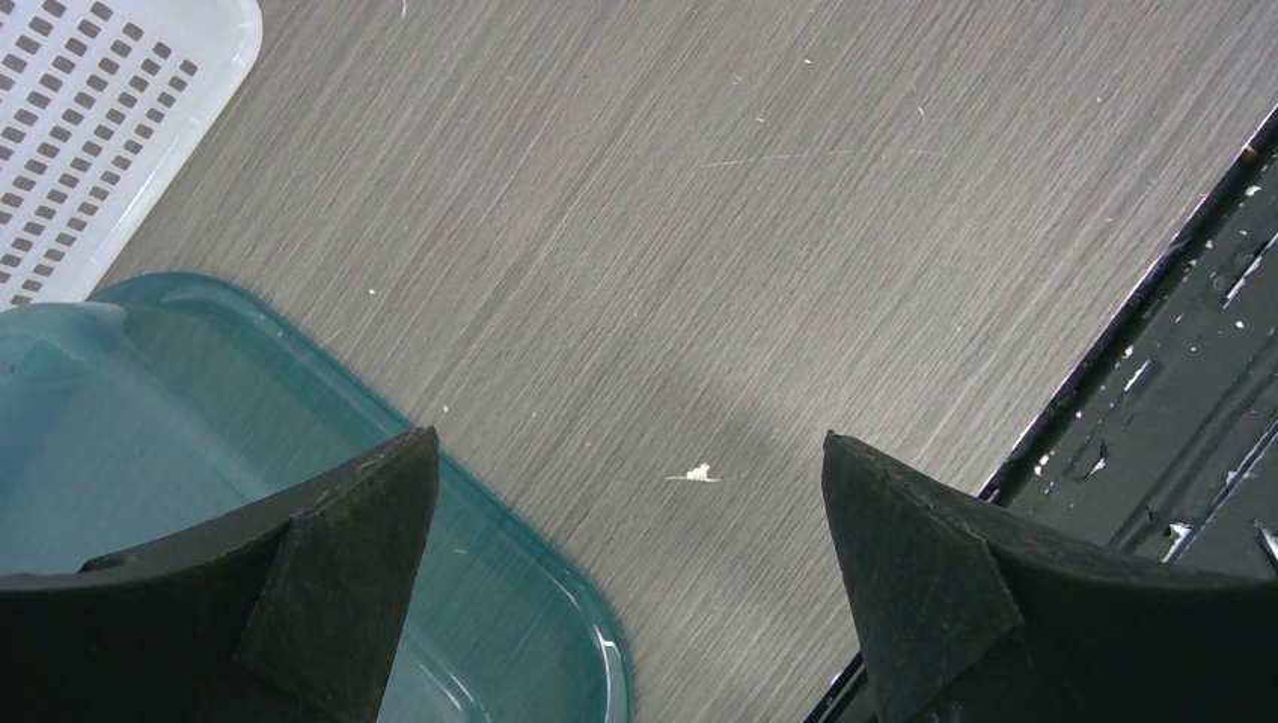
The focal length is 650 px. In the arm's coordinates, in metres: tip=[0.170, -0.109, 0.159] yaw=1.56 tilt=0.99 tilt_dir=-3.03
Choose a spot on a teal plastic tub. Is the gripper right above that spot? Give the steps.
Teal plastic tub: pixel (162, 377)
Going straight down, the gripper lands at: (692, 439)
Error right in the picture ≈ -0.282 m
Error up in the picture ≈ 0.031 m
Picture right, in the arm's axes = (cos(yaw), sin(yaw)) = (cos(1.56), sin(1.56)) = (0.011, 1.000)
Picture up, in the arm's axes = (-sin(yaw), cos(yaw)) = (-1.000, 0.011)
Move = error right * picture right + error up * picture up = -0.282 * (0.011, 1.000) + 0.031 * (-1.000, 0.011) = (-0.034, -0.282) m
New position = tip + move = (0.170, -0.109) + (-0.034, -0.282) = (0.136, -0.391) m
Length of the move = sqrt((-0.034)^2 + (-0.282)^2) = 0.284 m
Lined up (within 0.02 m)? 0.284 >= 0.02, so no
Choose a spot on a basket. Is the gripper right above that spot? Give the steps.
Basket: pixel (121, 68)
Going straight down, the gripper lands at: (692, 439)
Error right in the picture ≈ -0.279 m
Error up in the picture ≈ 0.182 m
Picture right, in the arm's axes = (cos(yaw), sin(yaw)) = (cos(1.56), sin(1.56)) = (0.011, 1.000)
Picture up, in the arm's axes = (-sin(yaw), cos(yaw)) = (-1.000, 0.011)
Move = error right * picture right + error up * picture up = -0.279 * (0.011, 1.000) + 0.182 * (-1.000, 0.011) = (-0.185, -0.277) m
New position = tip + move = (0.170, -0.109) + (-0.185, -0.277) = (-0.015, -0.386) m
Length of the move = sqrt((-0.185)^2 + (-0.277)^2) = 0.333 m
Lined up (within 0.02 m)? 0.333 >= 0.02, so no
